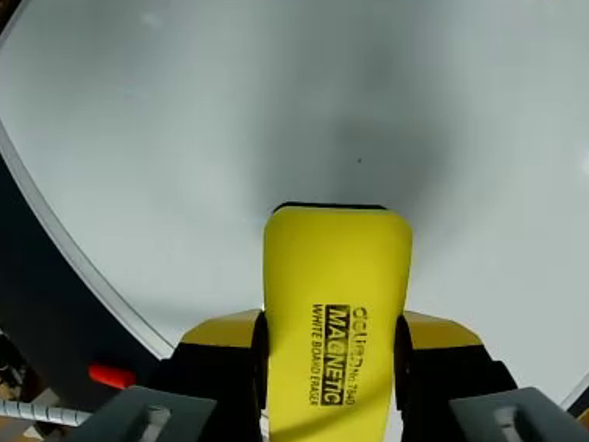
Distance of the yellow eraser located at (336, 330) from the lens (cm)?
10 centimeters.
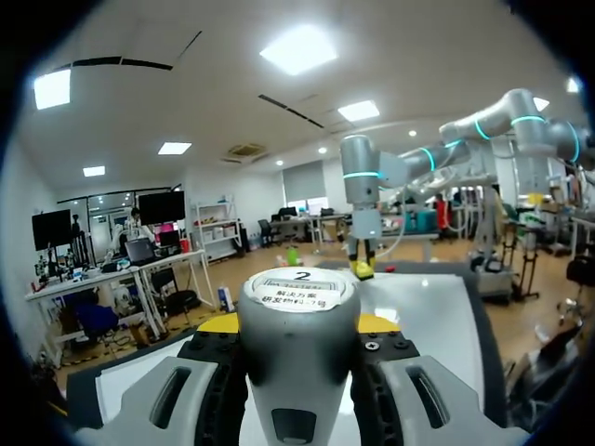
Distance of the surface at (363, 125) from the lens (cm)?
348 centimeters.
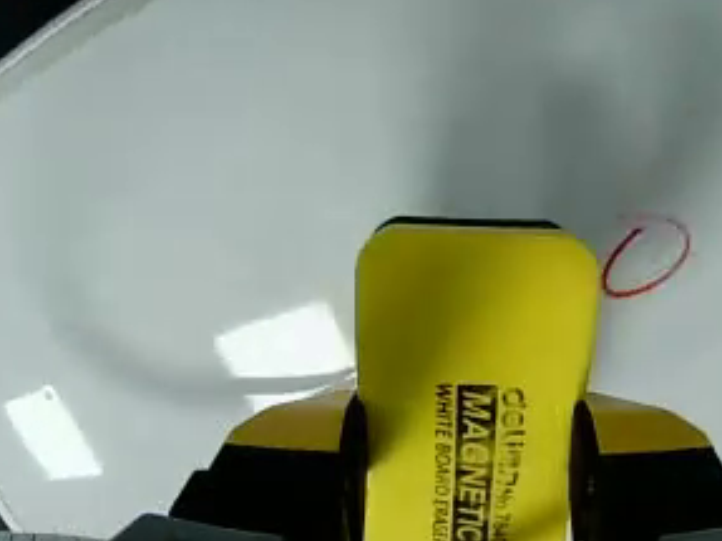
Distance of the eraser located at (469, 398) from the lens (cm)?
10 centimeters.
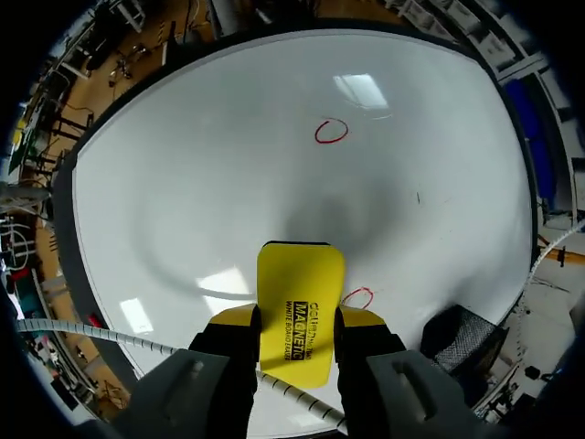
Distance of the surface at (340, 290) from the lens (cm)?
10 centimeters.
